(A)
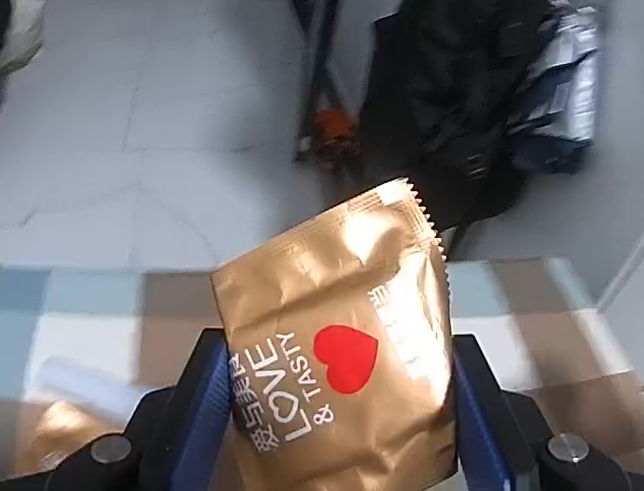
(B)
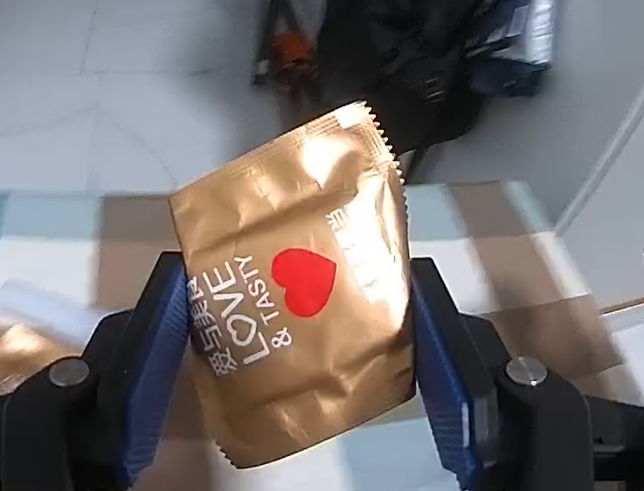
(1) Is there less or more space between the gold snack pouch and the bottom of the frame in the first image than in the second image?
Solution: Less.
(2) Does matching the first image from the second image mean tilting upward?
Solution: Yes.
